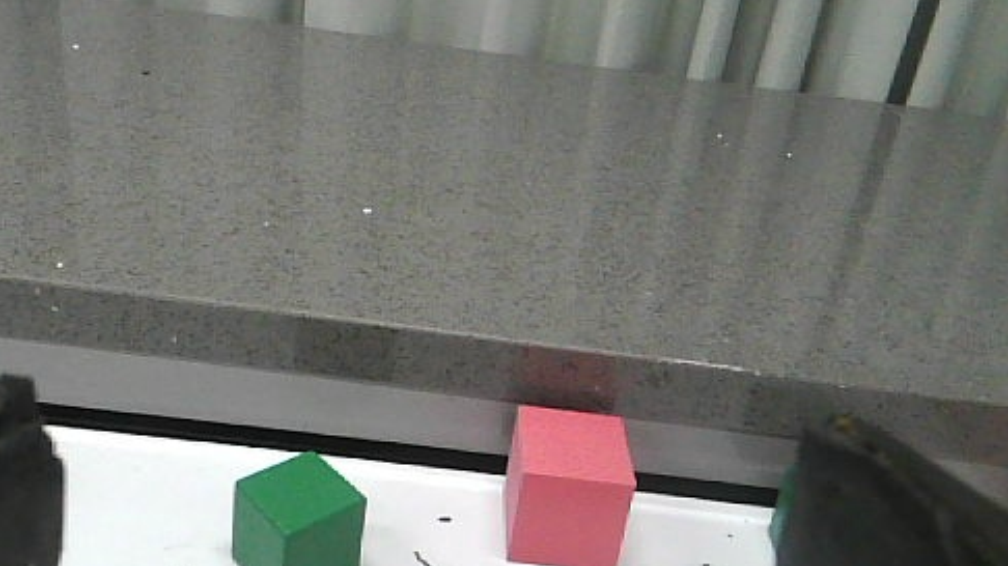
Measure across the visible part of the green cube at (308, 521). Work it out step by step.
Physical size: about 7.4 cm
Opposite edges: (234, 559), (362, 495)
Size in pixels = sqrt((362 - 234)^2 + (559 - 495)^2) = 143 px
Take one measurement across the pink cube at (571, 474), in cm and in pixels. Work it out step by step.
Physical size: about 8.2 cm
Opposite edges: (560, 564), (579, 412)
Size in pixels = sqrt((579 - 560)^2 + (564 - 412)^2) = 153 px
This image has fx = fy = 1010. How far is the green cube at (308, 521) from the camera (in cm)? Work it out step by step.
Depth = focal length * physical size / size in pixels = 1010 * 7.4 / 143 = 52.3 cm
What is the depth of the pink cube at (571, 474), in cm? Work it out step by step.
Depth = focal length * physical size / size in pixels = 1010 * 8.2 / 153 = 54.1 cm
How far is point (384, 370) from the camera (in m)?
0.587
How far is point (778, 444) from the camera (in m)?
0.599
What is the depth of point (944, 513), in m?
0.077
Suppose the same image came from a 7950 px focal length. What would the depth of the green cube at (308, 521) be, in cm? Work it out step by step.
Depth = focal length * physical size / size in pixels = 7950 * 7.4 / 143 = 411.4 cm
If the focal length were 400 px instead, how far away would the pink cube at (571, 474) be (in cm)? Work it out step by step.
Depth = focal length * physical size / size in pixels = 400 * 8.2 / 153 = 21.4 cm
